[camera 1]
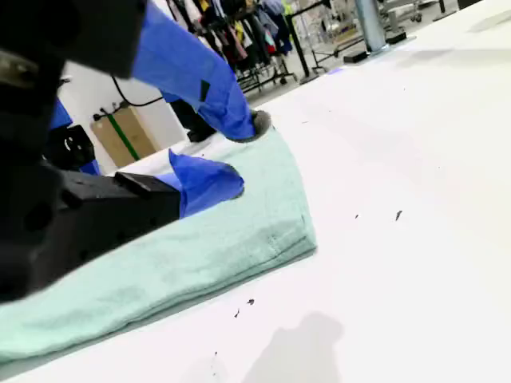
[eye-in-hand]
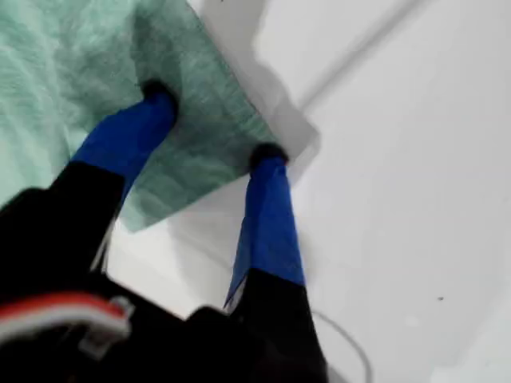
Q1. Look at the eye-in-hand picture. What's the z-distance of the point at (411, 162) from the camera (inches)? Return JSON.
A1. {"estimate_in": 7.8}

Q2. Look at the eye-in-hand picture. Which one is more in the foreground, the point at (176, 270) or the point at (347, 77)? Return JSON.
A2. {"estimate": "point at (347, 77)"}

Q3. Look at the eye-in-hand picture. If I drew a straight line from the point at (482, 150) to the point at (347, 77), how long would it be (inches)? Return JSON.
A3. {"estimate_in": 2.9}

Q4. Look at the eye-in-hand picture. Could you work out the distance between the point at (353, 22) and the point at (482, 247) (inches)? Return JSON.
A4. {"estimate_in": 5.5}

